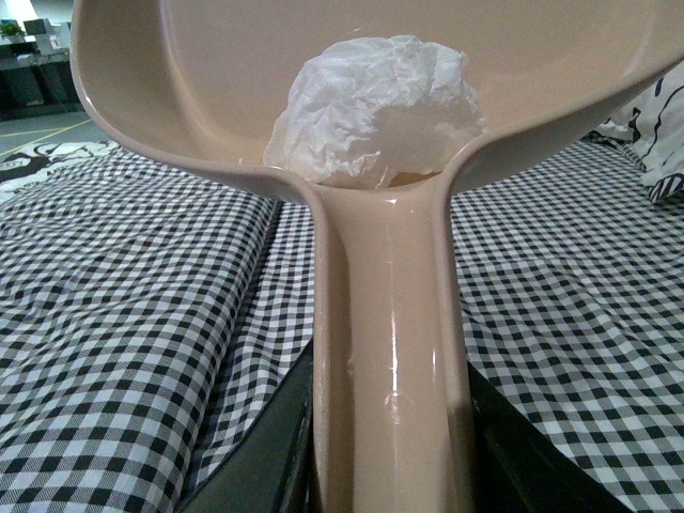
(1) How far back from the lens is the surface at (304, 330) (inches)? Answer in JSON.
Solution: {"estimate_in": 20.0}
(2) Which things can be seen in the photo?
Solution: A beige dustpan, a crumpled white tissue, black-and-white checkered fabric, black-and-white patterned fabric and the dark gripper fingers are in view.
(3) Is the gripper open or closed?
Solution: The gripper is closed on something it is holding.
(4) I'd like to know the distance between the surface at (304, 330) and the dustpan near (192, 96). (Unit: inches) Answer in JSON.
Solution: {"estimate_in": 13.8}
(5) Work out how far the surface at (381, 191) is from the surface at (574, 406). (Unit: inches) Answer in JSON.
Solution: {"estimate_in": 14.0}
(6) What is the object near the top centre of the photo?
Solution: A crumpled white tissue
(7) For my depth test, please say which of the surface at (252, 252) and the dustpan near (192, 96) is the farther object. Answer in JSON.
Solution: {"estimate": "surface at (252, 252)"}
